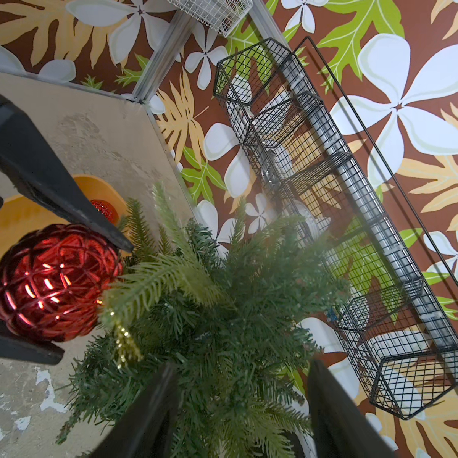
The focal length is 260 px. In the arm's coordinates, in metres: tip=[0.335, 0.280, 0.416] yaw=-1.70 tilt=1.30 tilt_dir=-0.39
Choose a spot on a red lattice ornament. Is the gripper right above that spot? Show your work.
Red lattice ornament: at (56, 281)
Where the gripper would land: (22, 441)
Offset right in the picture ≈ -0.065 m, after correcting for the viewing angle (in raw pixels, the point is right of the landing spot)
Offset up in the picture ≈ 0.032 m
Picture right, in the arm's axes = (cos(yaw), sin(yaw)) = (cos(-1.70), sin(-1.70)) = (-0.129, -0.992)
Picture up, in the arm's axes = (-sin(yaw), cos(yaw)) = (0.992, -0.129)
Move = offset right · picture right + offset up · picture up = -0.065 · (-0.129, -0.992) + 0.032 · (0.992, -0.129) = (0.040, 0.060) m
Goal = tip + move = (0.335, 0.280) + (0.040, 0.060) = (0.375, 0.340) m
Length of the move = √(0.040² + 0.060²) = 0.072 m
Lined up (within 0.02 m)? 0.072 ≥ 0.02, so no
